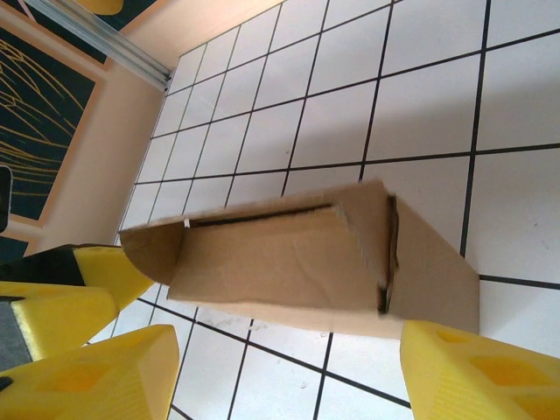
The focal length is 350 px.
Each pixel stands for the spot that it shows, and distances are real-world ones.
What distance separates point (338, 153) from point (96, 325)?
0.285 m

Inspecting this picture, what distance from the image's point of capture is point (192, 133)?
0.600 m

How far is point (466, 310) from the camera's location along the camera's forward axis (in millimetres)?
213

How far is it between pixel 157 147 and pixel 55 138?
0.202m

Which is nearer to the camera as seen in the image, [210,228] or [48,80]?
[210,228]

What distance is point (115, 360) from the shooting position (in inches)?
2.75

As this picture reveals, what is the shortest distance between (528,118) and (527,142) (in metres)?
0.020

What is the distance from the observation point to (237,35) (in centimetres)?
60.9

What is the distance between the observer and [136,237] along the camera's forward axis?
18.9 centimetres

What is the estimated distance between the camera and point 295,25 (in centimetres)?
50.4

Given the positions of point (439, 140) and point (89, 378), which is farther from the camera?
point (439, 140)

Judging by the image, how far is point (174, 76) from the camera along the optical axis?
0.735m

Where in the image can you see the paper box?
[297,262]

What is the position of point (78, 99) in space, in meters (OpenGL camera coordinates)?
(-0.410, 0.233, -0.698)

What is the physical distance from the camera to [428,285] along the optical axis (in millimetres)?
161

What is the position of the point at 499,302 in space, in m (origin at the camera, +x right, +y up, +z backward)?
(0.151, -0.061, -0.236)

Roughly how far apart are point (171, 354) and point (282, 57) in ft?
1.603

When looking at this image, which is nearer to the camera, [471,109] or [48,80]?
[471,109]
